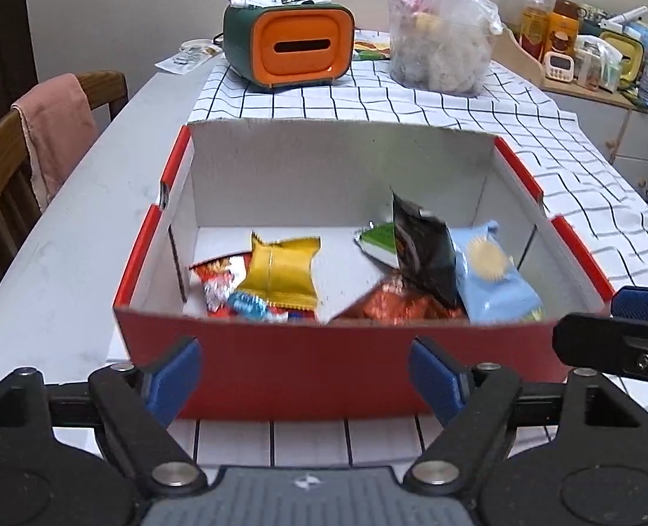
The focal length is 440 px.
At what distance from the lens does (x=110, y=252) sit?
0.369 m

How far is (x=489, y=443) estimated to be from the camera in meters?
0.067

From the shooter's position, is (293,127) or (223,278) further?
(293,127)

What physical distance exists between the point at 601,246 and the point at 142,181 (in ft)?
1.696

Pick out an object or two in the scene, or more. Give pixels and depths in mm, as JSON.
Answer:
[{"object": "tied plastic bag", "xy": [441, 39], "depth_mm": 661}, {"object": "blue pack", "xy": [495, 278], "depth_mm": 287}, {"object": "snack packs", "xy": [279, 278], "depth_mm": 296}]

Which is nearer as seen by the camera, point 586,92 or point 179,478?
point 179,478

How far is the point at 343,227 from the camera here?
1.363ft

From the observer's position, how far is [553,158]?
0.589m

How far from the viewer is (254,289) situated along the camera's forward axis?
0.296m

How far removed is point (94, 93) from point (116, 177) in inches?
13.99

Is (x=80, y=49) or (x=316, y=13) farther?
(x=80, y=49)

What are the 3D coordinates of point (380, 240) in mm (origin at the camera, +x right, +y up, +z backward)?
(48, 19, -373)

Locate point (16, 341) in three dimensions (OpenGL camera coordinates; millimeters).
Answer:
(-239, -66, -283)

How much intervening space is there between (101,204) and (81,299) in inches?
5.47

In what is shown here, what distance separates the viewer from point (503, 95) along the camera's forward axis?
77.7 centimetres

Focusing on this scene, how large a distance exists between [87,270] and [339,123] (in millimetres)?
253

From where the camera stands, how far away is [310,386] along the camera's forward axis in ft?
0.760

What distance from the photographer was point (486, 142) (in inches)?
14.43
